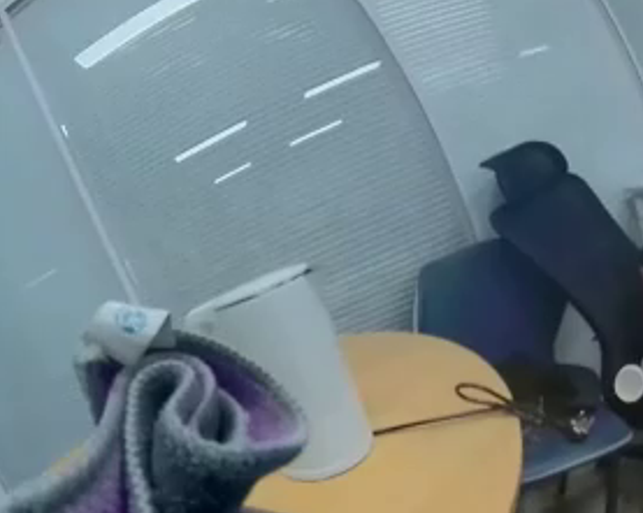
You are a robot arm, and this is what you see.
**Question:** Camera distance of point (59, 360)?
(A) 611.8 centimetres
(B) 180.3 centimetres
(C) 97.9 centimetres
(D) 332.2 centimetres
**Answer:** (C)

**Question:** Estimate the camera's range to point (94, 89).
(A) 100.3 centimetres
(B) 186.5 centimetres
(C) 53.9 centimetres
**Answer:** (A)

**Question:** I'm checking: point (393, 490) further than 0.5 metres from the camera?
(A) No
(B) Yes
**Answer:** (A)

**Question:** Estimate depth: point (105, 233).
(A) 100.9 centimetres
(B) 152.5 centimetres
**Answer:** (A)

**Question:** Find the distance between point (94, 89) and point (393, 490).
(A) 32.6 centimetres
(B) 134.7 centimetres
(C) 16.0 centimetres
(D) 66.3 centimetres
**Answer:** (B)

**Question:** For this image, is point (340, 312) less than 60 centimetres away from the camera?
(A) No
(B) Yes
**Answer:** (A)

